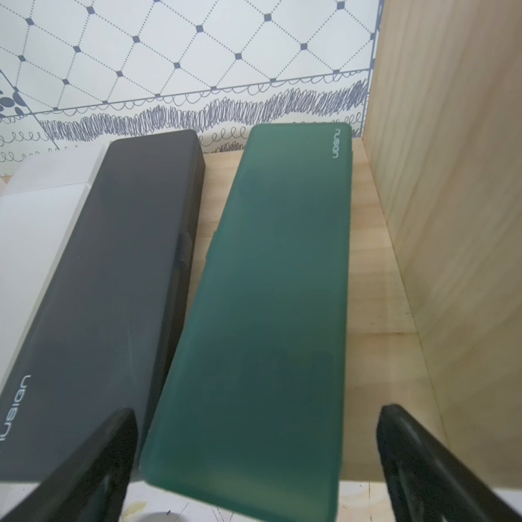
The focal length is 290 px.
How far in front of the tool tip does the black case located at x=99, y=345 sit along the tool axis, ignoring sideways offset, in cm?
Approximately 3.6 cm
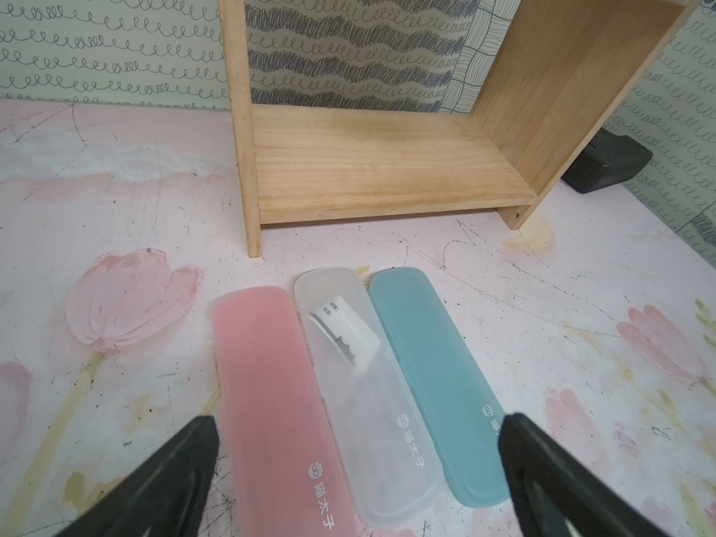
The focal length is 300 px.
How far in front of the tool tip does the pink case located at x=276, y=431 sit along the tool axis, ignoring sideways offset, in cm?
Approximately 9.2 cm
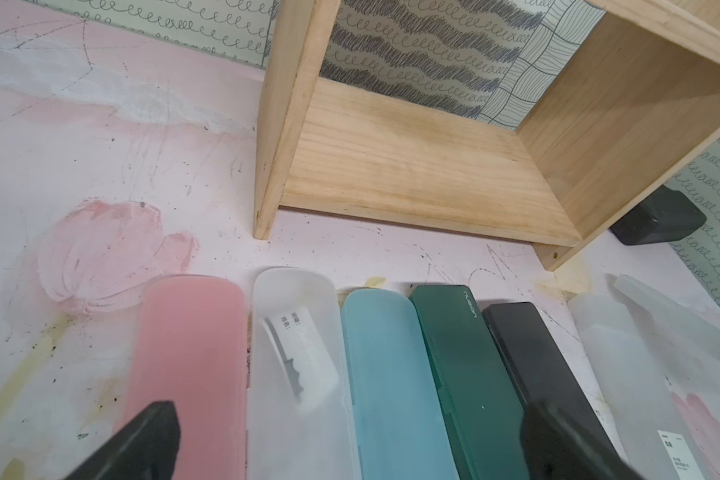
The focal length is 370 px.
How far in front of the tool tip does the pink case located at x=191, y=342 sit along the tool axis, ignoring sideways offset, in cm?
Approximately 13.4 cm
